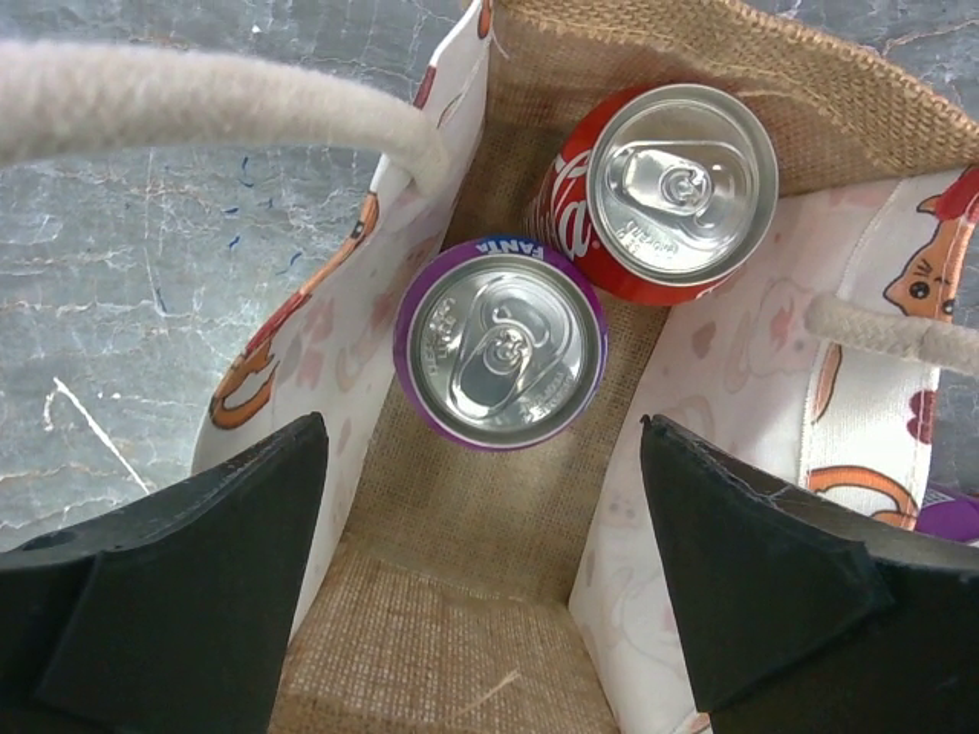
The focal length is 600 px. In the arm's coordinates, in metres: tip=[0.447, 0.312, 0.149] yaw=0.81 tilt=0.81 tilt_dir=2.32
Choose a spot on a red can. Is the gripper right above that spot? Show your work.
Red can: pixel (673, 176)
Spot straight below the gripper: (478, 423)
Error right in the picture ~ 0.054 m
Error up in the picture ~ 0.068 m
Picture right, in the arm's axes = (cos(yaw), sin(yaw)) = (cos(0.81), sin(0.81)) = (0.689, 0.724)
Picture up, in the arm's axes = (-sin(yaw), cos(yaw)) = (-0.724, 0.689)
Move = error right * picture right + error up * picture up = 0.054 * (0.689, 0.724) + 0.068 * (-0.724, 0.689) = (-0.012, 0.086) m
Goal = tip + move = (0.447, 0.312) + (-0.012, 0.086) = (0.435, 0.398) m
Distance to move = sqrt((-0.012)**2 + 0.086**2) = 0.087 m
Lined up (within 0.02 m)? 0.087 >= 0.02, so no
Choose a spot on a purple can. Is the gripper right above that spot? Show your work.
Purple can: pixel (500, 349)
Spot straight below the gripper: (478, 423)
Error right in the picture ~ 0.006 m
Error up in the picture ~ 0.021 m
Picture right, in the arm's axes = (cos(yaw), sin(yaw)) = (cos(0.81), sin(0.81)) = (0.689, 0.724)
Picture up, in the arm's axes = (-sin(yaw), cos(yaw)) = (-0.724, 0.689)
Move = error right * picture right + error up * picture up = 0.006 * (0.689, 0.724) + 0.021 * (-0.724, 0.689) = (-0.011, 0.019) m
Goal = tip + move = (0.447, 0.312) + (-0.011, 0.019) = (0.436, 0.331) m
Distance to move = sqrt((-0.011)**2 + 0.019**2) = 0.022 m
Lined up (within 0.02 m)? 0.022 >= 0.02, so no
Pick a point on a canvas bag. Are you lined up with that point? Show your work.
Canvas bag: pixel (444, 643)
Spot straight below the gripper: (478, 423)
Error right in the picture ~ -0.010 m
Error up in the picture ~ -0.083 m
Picture right, in the arm's axes = (cos(yaw), sin(yaw)) = (cos(0.81), sin(0.81)) = (0.689, 0.724)
Picture up, in the arm's axes = (-sin(yaw), cos(yaw)) = (-0.724, 0.689)
Move = error right * picture right + error up * picture up = -0.010 * (0.689, 0.724) + (-0.083) * (-0.724, 0.689) = (0.053, -0.064) m
Goal = tip + move = (0.447, 0.312) + (0.053, -0.064) = (0.500, 0.248) m
Distance to move = sqrt(0.053**2 + (-0.064)**2) = 0.083 m
Lined up (within 0.02 m)? 0.083 >= 0.02, so no
